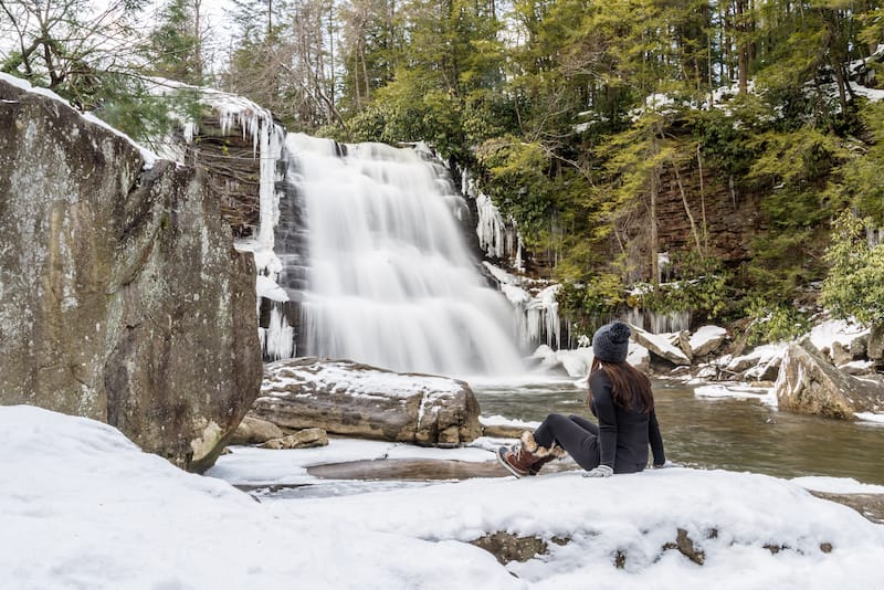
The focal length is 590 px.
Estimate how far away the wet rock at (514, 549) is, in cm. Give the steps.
Opposite edges: (469, 542), (546, 552)
Actual size ≈ 32.6 cm
Size in pixels = √((546 - 469)² + (552 - 542)²) = 78 px
Depth = focal length · actual size / size in pixels = 590 · 32.6 / 78 = 246.6 cm
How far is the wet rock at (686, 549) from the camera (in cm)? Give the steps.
Opposite edges: (663, 544), (704, 560)
Actual size ≈ 18.9 cm
Size in pixels = √((704 - 663)² + (560 - 544)²) = 44 px
Depth = focal length · actual size / size in pixels = 590 · 18.9 / 44 = 253.4 cm
